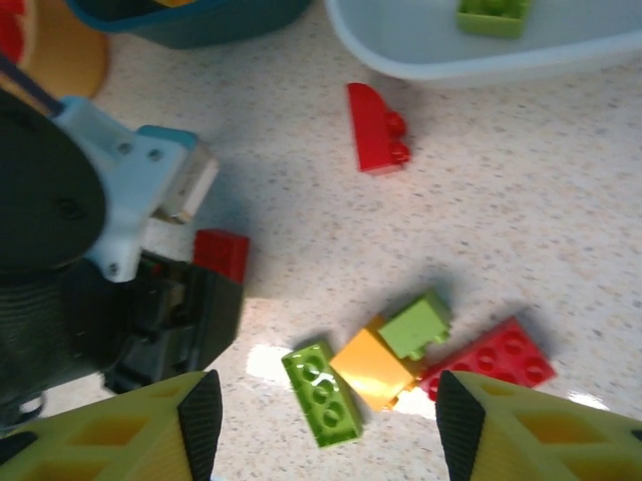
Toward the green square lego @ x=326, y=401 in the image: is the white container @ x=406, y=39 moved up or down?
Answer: down
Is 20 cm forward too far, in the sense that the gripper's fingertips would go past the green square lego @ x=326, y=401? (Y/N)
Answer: Y
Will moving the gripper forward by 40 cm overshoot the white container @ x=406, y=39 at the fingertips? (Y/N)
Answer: Y
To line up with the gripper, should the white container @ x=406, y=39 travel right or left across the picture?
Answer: left
